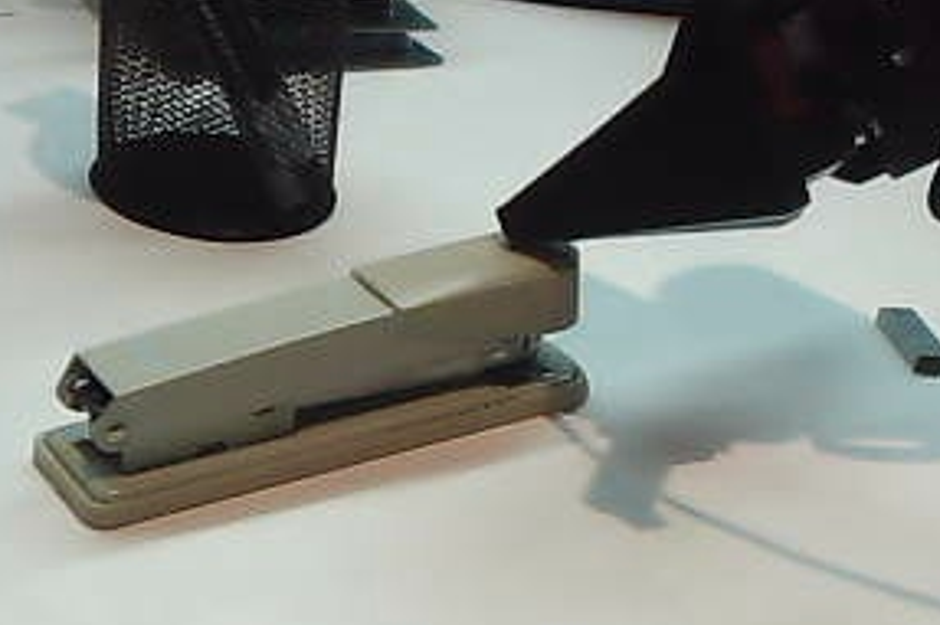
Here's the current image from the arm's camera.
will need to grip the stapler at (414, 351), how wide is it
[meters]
about 0.047 m
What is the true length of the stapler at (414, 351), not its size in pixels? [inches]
about 6.1 in
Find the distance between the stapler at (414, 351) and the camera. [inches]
about 15.7 in
